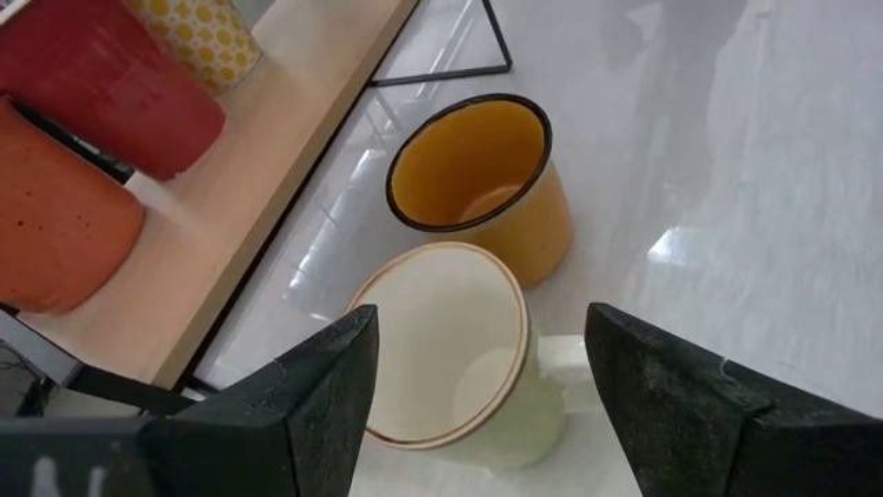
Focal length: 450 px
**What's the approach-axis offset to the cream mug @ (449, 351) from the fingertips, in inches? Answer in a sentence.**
For the fingertips to be even with the cream mug @ (449, 351), the arm must advance 2.8 in.

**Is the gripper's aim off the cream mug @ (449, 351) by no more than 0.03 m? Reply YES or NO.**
NO

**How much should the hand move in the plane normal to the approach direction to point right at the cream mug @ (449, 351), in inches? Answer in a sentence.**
In the gripper frame, pointing the fingers straight at the cream mug @ (449, 351) calls for a shift of 0.3 in left and 2.0 in down.

